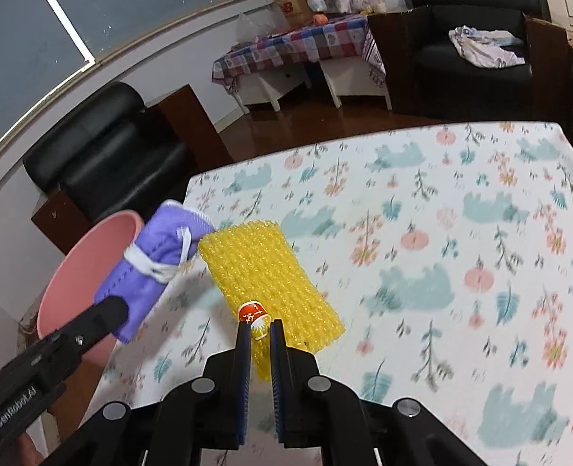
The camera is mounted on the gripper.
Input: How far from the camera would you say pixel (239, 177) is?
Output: approx. 14.5 inches
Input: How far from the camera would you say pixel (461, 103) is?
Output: approx. 39.1 inches
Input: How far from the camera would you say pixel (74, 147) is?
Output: approx. 47.8 inches
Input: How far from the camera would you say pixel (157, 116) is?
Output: approx. 44.9 inches
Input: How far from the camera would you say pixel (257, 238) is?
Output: approx. 5.9 inches
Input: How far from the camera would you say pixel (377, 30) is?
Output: approx. 40.1 inches
